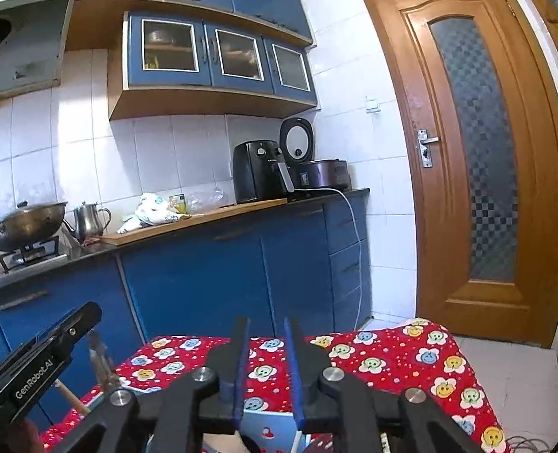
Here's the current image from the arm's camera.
<question>Tell me which of pixel (365, 346) and pixel (336, 260) sits nearer to the lens.</question>
<answer>pixel (365, 346)</answer>
<question>Tell me which of pixel (450, 235) and pixel (216, 246) sits nearer to the lens.</question>
<answer>pixel (216, 246)</answer>
<question>Tell me which of pixel (149, 230) and pixel (131, 52) sits nearer to the lens.</question>
<answer>pixel (149, 230)</answer>
<question>Guess how far pixel (265, 398) is from the lens. Roughly is fine. Don't use digits.</question>
<answer>twelve inches</answer>
<question>Now find how far pixel (131, 52) is from pixel (365, 346). Roughly is fine. Don't use digits.</question>
<answer>forty-six inches</answer>
<question>how far apart pixel (216, 246) and pixel (149, 230)
Roughly is fine. Don't use digits.</question>
<answer>nine inches</answer>
